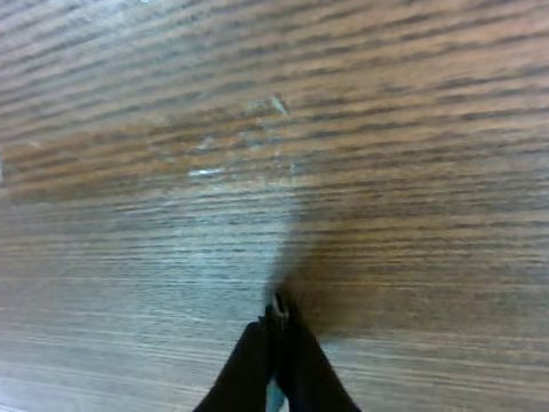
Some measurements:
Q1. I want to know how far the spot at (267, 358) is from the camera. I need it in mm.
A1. About 82mm.

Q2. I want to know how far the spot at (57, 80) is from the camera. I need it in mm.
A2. About 85mm.

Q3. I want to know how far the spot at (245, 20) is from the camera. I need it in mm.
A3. About 66mm.

